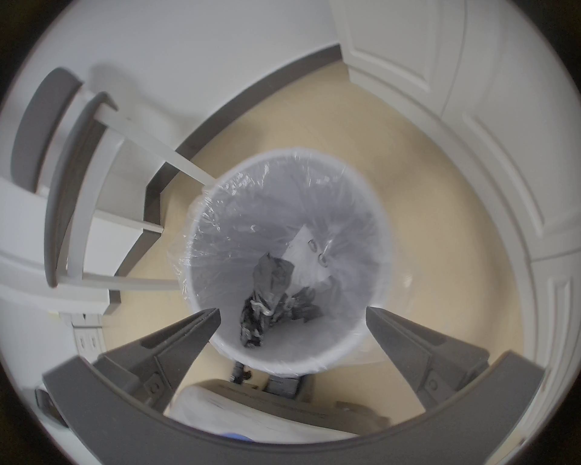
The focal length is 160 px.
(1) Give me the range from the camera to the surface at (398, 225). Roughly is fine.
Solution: About 32 cm from the camera.
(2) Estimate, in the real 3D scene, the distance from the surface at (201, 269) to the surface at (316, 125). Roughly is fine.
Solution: About 52 cm apart.
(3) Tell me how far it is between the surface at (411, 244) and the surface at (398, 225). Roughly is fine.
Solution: Roughly 5 cm.
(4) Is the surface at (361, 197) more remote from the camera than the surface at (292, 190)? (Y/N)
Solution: N
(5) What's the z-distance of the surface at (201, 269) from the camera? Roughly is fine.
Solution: 19 cm from the camera.
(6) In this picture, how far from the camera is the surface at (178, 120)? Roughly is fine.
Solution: 48 cm from the camera.
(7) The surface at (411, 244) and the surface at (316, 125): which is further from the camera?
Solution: It's the surface at (316, 125).
